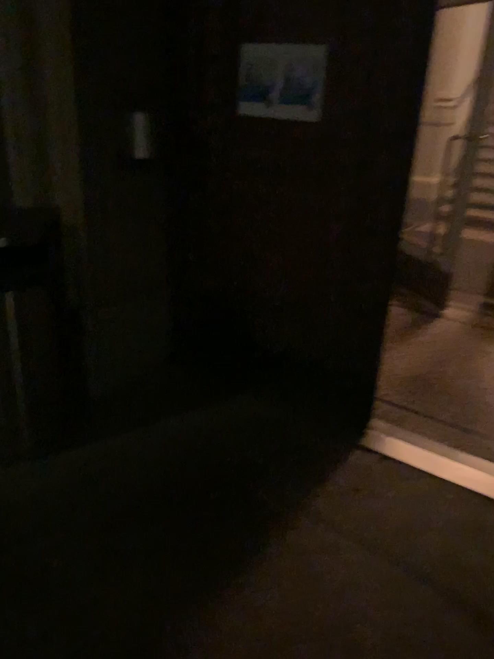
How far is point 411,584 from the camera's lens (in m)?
1.89

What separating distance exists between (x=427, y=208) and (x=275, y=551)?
9.36ft

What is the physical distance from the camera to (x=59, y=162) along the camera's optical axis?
2.43 meters

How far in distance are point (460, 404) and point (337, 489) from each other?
1115 millimetres

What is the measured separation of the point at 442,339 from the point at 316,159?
1954 millimetres

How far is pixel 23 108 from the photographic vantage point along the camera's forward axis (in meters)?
2.37

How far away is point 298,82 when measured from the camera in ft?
7.64

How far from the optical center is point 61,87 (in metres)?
2.32

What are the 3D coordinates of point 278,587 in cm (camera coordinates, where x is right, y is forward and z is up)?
(11, 185, -89)

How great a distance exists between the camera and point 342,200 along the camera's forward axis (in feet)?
7.78

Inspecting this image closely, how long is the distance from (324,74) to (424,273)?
2223 millimetres

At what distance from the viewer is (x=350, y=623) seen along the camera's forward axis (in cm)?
175

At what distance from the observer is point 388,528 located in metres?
2.12

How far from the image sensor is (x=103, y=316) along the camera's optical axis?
285 centimetres

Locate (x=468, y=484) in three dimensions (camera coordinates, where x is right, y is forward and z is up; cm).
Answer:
(95, 236, -69)

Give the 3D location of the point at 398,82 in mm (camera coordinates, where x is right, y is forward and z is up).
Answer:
(578, 2076, 906)
